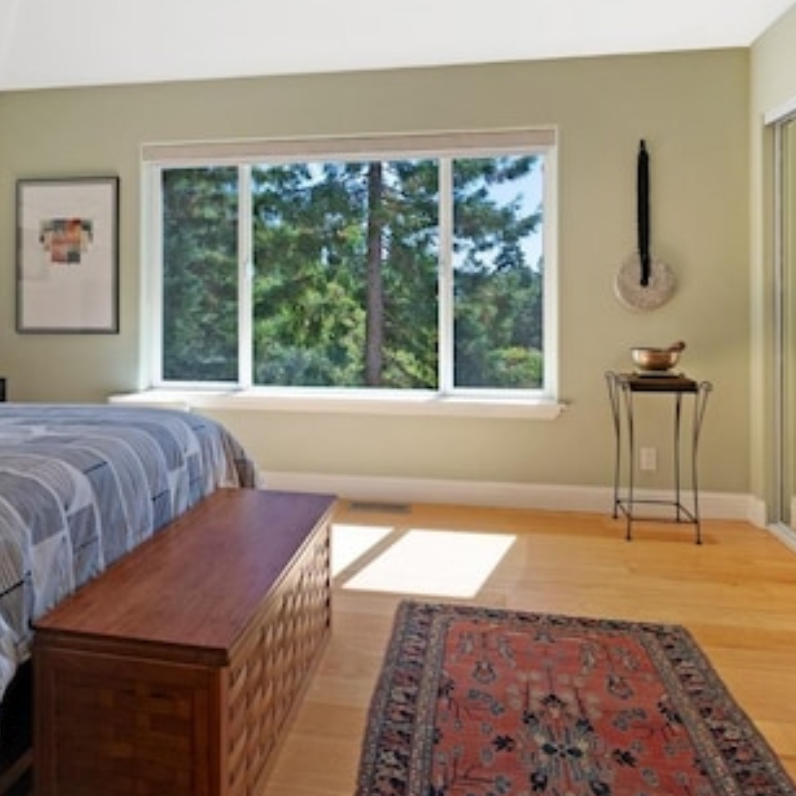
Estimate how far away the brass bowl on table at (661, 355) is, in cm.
342.0
